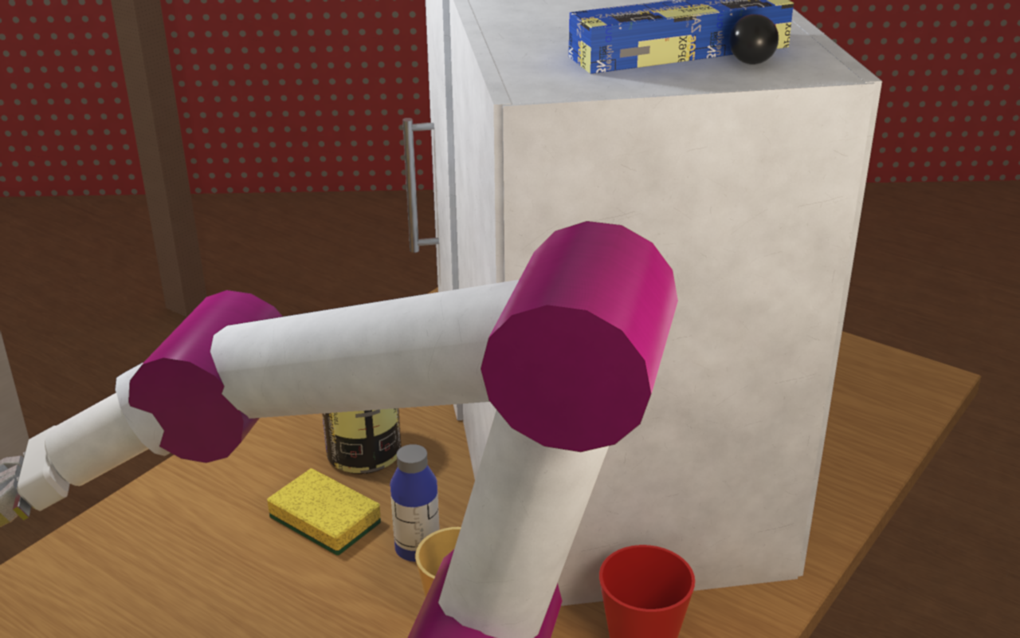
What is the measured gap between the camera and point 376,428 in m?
1.320

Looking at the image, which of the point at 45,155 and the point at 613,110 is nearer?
the point at 613,110

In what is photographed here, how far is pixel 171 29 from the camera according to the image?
12.519 ft

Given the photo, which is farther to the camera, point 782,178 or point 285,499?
point 285,499

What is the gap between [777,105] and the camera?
932mm

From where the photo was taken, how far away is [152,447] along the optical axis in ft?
3.160

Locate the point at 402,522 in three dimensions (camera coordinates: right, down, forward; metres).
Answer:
(-0.108, 0.206, 1.204)

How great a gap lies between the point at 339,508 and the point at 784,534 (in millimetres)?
459

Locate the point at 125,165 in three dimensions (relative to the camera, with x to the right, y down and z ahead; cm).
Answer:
(-130.6, -52.1, 405.2)

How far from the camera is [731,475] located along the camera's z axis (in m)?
1.119

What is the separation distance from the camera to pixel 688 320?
1.023m

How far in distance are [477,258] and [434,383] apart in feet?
1.165

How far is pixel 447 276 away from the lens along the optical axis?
138.2 cm

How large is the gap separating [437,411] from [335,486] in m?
0.204

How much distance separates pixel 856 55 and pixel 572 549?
3.172m

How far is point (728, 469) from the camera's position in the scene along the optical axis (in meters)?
1.115

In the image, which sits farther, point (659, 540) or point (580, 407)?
point (659, 540)
